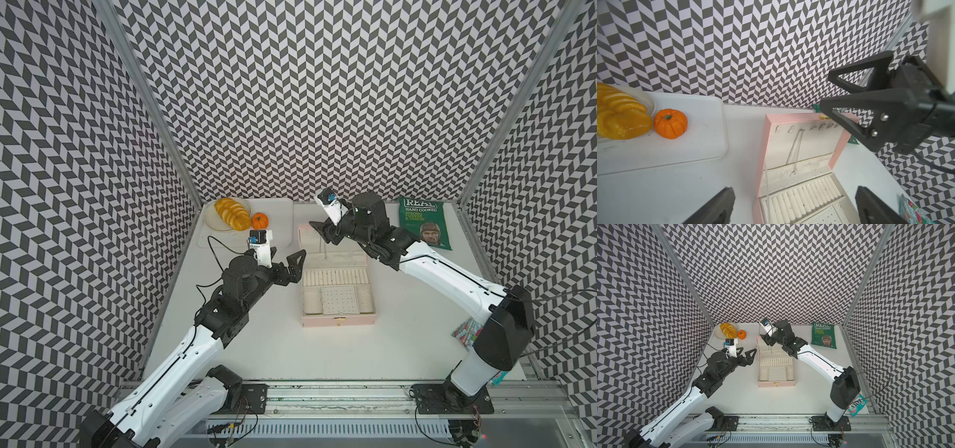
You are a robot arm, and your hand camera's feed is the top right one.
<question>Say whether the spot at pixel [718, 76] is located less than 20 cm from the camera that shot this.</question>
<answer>no</answer>
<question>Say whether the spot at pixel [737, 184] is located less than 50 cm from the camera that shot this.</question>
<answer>yes</answer>
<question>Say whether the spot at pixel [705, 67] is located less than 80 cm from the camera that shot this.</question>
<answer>yes</answer>
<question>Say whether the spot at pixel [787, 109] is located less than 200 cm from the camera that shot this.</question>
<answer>yes</answer>
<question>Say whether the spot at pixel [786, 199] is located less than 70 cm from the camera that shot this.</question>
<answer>yes</answer>
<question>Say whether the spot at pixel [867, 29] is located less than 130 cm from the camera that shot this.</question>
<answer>yes</answer>
